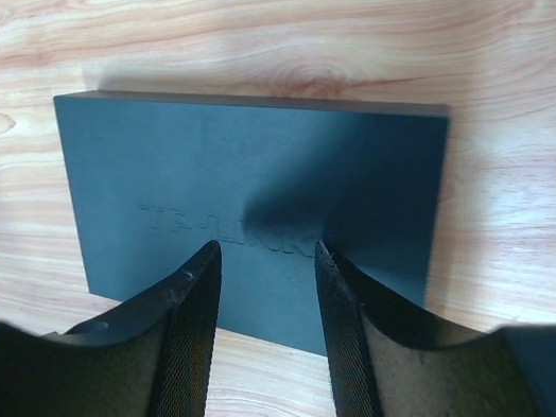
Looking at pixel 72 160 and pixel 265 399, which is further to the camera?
pixel 265 399

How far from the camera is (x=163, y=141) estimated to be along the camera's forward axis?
0.158 metres

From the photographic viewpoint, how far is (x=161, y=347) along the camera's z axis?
2.66 inches

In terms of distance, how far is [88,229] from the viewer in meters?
0.191

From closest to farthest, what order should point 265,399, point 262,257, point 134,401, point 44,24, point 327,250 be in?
point 134,401 → point 327,250 → point 262,257 → point 44,24 → point 265,399

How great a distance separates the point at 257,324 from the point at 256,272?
2.6 cm

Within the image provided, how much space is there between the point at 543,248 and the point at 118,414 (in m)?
0.148

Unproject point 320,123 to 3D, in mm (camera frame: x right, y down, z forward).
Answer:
(14, -28, 133)

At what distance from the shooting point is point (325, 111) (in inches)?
5.15

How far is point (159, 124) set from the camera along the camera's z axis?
0.156 m

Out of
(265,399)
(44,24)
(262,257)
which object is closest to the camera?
(262,257)

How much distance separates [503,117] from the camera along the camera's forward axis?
136 mm

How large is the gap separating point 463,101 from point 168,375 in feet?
0.408

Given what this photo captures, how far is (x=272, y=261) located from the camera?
6.30 inches

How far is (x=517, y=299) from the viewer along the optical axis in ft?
0.513

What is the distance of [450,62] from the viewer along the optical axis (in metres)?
0.135

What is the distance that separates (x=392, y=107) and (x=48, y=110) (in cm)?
17.4

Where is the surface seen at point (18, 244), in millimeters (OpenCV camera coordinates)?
(-165, 23, 258)

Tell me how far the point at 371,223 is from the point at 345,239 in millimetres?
12

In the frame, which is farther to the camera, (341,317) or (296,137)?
(296,137)

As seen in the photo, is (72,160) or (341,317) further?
(72,160)

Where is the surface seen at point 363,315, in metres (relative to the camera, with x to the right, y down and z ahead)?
(0.017, 0.021, 0.081)

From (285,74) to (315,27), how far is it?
21 millimetres
